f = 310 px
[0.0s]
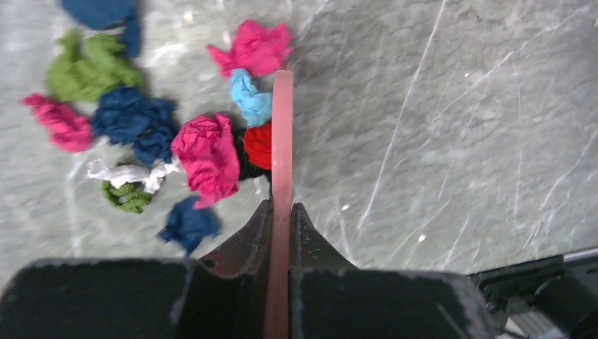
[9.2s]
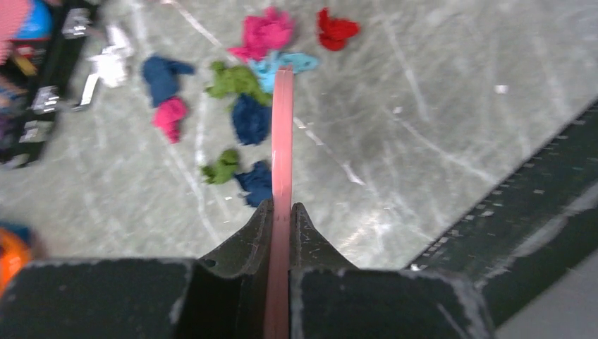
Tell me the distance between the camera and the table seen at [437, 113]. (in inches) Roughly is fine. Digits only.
13

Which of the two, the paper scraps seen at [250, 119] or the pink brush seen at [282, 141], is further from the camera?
paper scraps

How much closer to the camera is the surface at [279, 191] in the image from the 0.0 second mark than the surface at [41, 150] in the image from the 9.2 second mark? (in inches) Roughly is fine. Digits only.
10

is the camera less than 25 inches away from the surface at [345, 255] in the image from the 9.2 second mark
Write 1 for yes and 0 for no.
1

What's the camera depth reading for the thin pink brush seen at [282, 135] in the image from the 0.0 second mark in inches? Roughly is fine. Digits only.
6

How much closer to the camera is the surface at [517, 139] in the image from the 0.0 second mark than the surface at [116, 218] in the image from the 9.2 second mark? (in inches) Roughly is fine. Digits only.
3

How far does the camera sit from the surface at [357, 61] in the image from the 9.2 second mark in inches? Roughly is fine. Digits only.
13

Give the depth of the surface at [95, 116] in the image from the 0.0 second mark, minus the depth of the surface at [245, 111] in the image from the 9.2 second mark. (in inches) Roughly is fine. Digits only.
-4

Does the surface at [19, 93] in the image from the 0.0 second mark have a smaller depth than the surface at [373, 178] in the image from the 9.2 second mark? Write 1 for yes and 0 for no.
1

